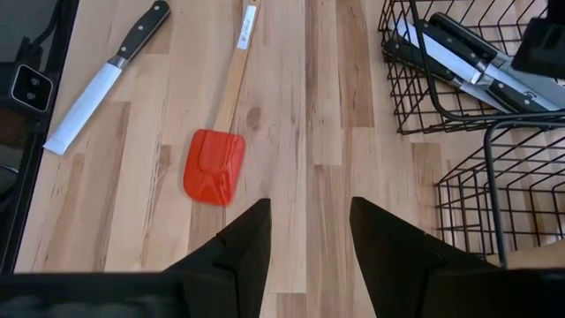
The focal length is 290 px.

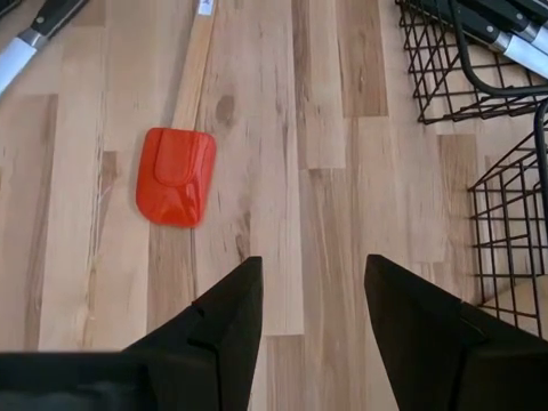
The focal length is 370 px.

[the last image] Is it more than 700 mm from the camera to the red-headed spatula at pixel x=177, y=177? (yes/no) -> No.
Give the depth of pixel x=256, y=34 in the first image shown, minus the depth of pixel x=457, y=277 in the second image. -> 72 mm.
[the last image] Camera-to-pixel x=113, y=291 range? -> 317 mm.
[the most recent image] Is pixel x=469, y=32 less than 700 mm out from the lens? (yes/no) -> Yes.
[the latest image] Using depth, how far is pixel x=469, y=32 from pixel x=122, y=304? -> 403 mm.
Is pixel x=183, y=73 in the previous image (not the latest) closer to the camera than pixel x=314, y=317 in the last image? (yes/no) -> No.
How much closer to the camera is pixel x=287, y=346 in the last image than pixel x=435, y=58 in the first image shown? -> 58 mm.
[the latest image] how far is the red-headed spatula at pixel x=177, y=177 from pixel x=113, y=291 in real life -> 111 mm.
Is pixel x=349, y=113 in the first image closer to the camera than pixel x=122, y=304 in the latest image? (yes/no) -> No.
